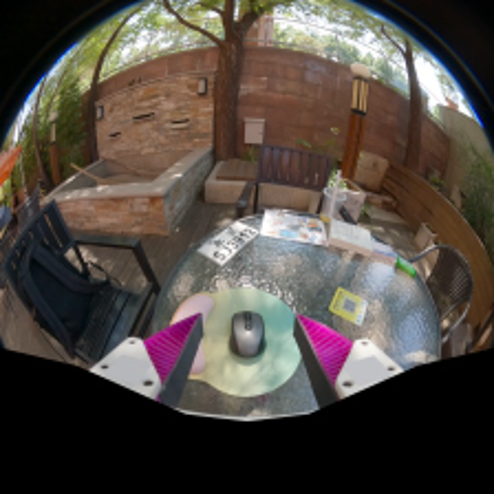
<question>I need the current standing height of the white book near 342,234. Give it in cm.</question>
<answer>In this pose, the height of the white book near 342,234 is 3.2 centimetres.</answer>
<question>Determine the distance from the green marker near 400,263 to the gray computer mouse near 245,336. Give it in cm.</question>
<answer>The segment joining the green marker near 400,263 and the gray computer mouse near 245,336 has a length of 55.1 centimetres.</answer>
